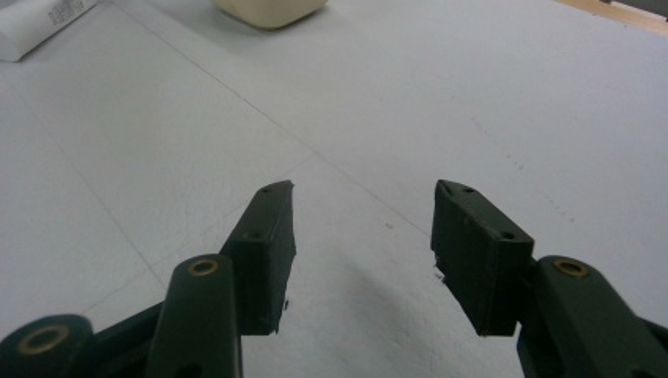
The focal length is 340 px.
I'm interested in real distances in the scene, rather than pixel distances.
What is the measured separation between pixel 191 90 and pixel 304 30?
0.10 meters

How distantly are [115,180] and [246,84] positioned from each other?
94mm

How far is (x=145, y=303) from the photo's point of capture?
128 millimetres

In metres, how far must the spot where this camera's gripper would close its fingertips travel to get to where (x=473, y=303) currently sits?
0.05

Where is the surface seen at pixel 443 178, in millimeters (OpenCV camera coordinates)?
(56, -5, 173)

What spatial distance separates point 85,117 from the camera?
189 millimetres

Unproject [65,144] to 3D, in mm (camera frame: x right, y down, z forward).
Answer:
(-139, -23, 176)

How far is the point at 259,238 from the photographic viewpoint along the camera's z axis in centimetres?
7.2

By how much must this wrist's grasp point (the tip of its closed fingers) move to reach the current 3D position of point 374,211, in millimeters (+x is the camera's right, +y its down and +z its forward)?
(10, 4, 46)

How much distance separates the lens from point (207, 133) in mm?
186

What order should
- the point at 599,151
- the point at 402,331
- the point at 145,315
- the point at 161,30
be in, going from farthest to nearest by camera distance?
1. the point at 161,30
2. the point at 599,151
3. the point at 402,331
4. the point at 145,315

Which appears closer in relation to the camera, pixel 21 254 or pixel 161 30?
pixel 21 254

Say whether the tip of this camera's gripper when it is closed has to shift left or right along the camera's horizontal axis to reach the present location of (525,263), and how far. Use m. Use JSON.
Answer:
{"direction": "right", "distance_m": 0.031}

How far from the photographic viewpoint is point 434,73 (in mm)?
231

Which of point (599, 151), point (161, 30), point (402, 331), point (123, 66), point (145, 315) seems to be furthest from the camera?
point (161, 30)

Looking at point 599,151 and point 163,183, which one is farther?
point 599,151

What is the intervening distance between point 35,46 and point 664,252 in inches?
14.64

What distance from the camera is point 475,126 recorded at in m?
0.20

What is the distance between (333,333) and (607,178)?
164 millimetres

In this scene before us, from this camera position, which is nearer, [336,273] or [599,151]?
[336,273]

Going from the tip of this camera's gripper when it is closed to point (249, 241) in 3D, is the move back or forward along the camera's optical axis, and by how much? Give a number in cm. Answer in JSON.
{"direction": "back", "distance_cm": 4.1}

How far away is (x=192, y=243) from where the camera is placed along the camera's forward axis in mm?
144

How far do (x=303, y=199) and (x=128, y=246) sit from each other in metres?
0.08

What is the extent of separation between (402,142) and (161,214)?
4.94 inches

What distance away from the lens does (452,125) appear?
0.20 meters

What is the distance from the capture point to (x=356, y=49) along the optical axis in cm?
24.5

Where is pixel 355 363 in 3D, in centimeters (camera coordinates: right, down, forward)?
(0.8, 6.1, 11.9)
